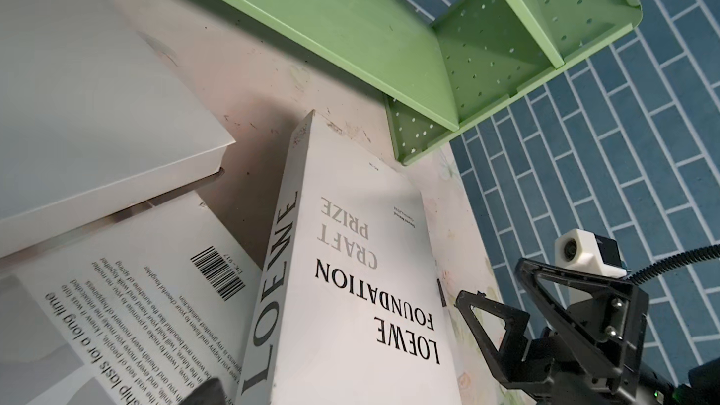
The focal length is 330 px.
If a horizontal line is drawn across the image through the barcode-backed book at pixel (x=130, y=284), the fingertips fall below it.
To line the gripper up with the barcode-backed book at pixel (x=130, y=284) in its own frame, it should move 6 inches to the left and 2 inches down.
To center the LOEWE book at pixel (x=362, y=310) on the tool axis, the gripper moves 1 inch to the left and 4 inches down.
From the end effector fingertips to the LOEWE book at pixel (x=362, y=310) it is 6 inches.
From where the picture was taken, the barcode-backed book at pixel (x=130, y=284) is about 8 inches away.
